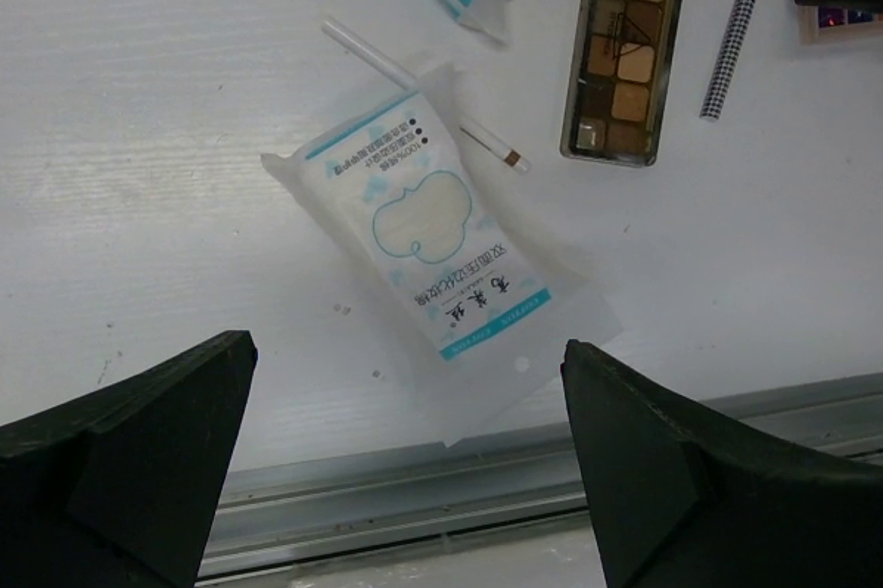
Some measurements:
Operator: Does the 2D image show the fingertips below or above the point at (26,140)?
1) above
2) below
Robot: 2) below
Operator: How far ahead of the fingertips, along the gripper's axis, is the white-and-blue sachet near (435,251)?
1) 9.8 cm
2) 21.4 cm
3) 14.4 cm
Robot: 1) 9.8 cm
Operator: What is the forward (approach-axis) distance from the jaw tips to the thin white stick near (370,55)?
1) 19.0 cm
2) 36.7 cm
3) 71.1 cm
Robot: 1) 19.0 cm
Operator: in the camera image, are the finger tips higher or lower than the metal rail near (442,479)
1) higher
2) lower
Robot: 1) higher
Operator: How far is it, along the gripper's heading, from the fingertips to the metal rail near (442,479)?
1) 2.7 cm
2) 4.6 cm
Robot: 2) 4.6 cm
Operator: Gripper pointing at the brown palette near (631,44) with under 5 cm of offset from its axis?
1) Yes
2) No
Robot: 2) No
